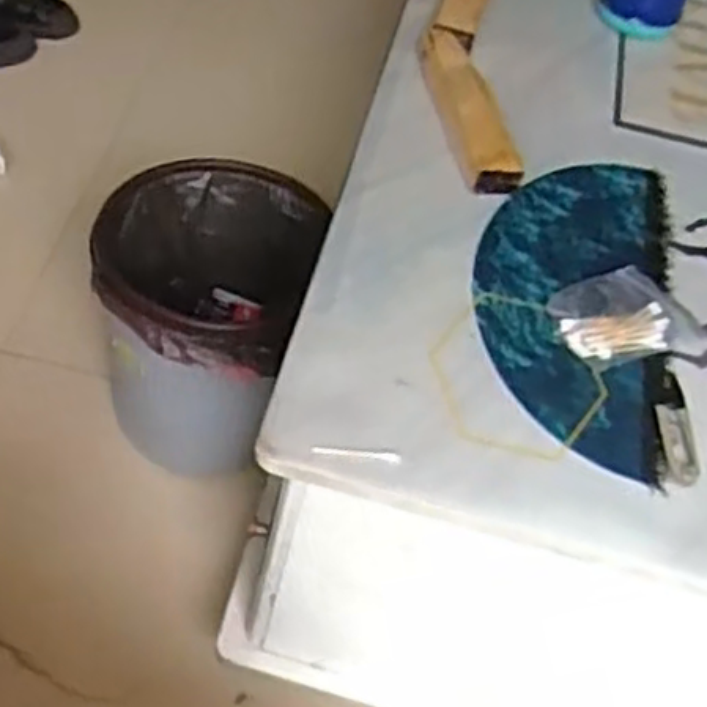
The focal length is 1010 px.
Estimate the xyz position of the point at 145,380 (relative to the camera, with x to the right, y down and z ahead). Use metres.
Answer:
(-0.238, 0.031, 1.136)

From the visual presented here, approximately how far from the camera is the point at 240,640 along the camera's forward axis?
2.870 feet

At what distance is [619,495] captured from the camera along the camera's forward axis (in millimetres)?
699

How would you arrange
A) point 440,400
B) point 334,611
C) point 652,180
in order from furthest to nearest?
point 652,180, point 334,611, point 440,400

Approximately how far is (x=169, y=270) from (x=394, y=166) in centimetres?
33.6

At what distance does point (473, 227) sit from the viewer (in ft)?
2.818

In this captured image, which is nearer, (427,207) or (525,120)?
(427,207)

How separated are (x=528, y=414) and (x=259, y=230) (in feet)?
1.572

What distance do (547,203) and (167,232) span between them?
1.344ft

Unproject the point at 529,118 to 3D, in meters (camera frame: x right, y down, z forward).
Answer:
(0.157, -0.213, 0.988)

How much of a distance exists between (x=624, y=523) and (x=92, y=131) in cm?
106.6

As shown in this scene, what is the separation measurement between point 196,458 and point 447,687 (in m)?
0.410

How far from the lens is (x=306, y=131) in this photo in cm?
162.4

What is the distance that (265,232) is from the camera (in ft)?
3.659

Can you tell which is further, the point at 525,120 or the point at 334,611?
the point at 525,120

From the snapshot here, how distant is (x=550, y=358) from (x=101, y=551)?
1.773 ft

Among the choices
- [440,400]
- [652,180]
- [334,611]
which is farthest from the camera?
[652,180]

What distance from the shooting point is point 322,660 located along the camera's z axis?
2.838 ft

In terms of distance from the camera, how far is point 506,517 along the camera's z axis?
2.227 ft

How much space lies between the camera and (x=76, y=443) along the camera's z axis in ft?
3.741

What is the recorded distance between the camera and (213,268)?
114.3cm

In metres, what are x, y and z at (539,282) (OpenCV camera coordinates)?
(0.142, -0.053, 0.833)
